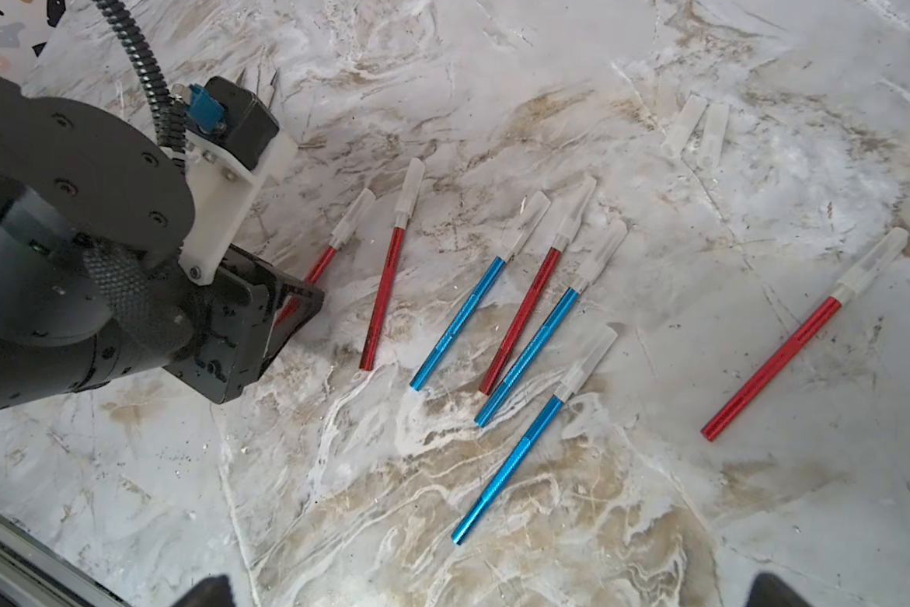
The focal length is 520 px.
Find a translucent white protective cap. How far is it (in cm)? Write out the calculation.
Pixel: (871, 263)
Edge pixels: (836, 299), (905, 230)
Span in pixels = √((905 − 836)² + (299 − 230)²) = 98 px
Physical span ≈ 4.7 cm
Depth = focal length × physical span / span in pixels = 520 × 4.7 / 98 = 24.9 cm
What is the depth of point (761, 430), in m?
0.268
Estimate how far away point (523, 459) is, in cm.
29.4
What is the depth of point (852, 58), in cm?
31.4
